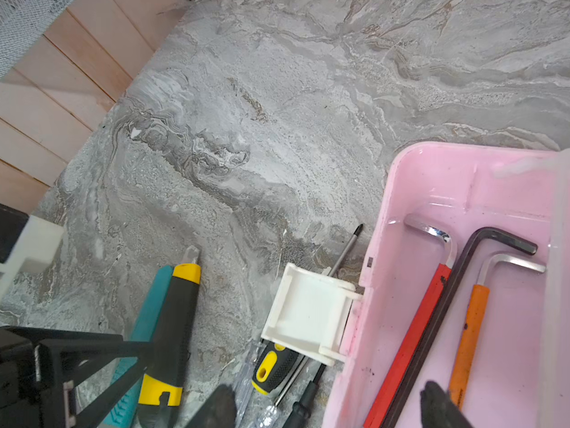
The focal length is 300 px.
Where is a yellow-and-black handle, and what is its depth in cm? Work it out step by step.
Position in the image: (159, 399)
Opposite edges: (154, 344), (188, 351)
Apparent span = sqrt((188 - 154)**2 + (351 - 344)**2) = 35 px
Actual span ~ 3.3 cm
Distance = focal length * actual span / apparent span = 300 * 3.3 / 35 = 28.3 cm
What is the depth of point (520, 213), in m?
0.245
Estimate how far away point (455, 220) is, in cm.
26.2
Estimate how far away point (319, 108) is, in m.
0.371
